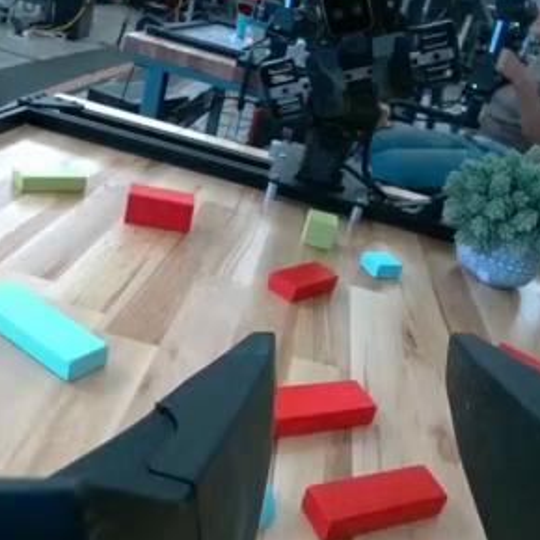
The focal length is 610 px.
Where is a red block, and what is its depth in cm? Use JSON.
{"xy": [369, 503], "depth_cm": 30.1}
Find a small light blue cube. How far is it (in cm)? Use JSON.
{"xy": [380, 263], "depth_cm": 59.3}
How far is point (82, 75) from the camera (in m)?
4.61
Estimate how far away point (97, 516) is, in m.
0.04
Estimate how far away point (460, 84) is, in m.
0.62
